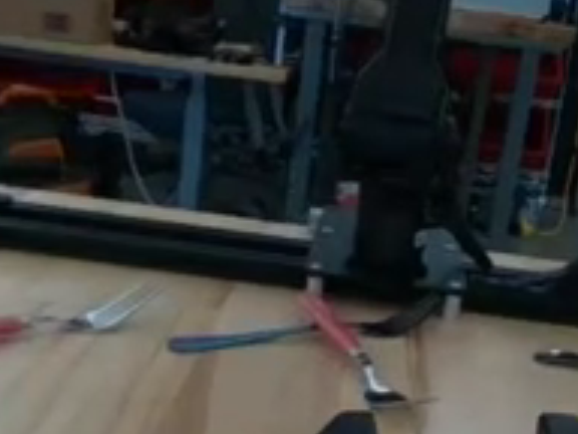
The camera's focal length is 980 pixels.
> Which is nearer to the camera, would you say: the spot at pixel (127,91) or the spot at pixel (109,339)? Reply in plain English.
The spot at pixel (109,339) is closer.
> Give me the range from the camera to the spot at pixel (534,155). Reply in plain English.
3.524 metres, roughly.
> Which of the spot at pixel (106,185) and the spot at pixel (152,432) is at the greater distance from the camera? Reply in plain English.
The spot at pixel (106,185) is further away.
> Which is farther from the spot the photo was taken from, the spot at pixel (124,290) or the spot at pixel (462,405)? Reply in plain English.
I'd go with the spot at pixel (124,290).
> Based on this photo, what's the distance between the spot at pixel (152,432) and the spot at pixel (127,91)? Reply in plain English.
~3.093 metres
